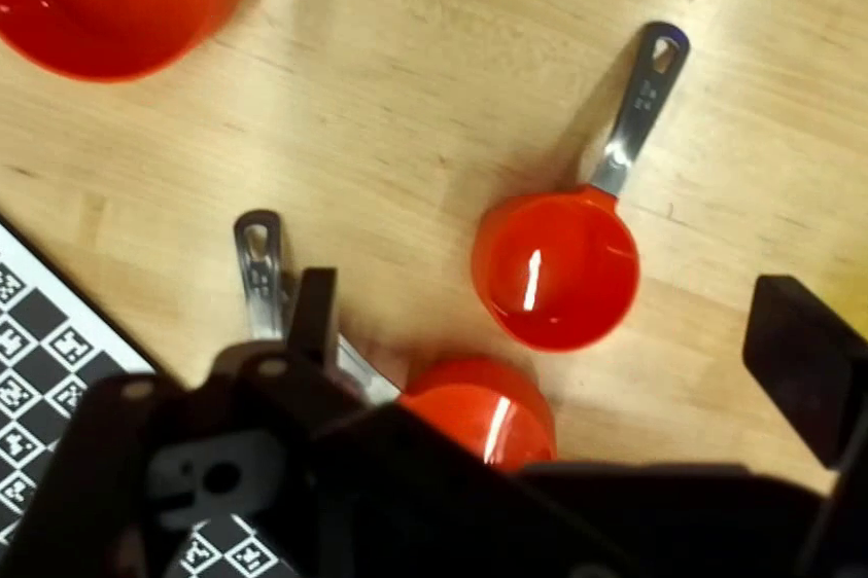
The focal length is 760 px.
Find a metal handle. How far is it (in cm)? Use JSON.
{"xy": [662, 52], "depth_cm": 29.8}
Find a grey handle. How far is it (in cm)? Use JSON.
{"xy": [259, 222], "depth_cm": 32.4}
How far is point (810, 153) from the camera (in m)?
0.32
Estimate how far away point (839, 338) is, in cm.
13.0
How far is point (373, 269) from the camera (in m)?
0.34
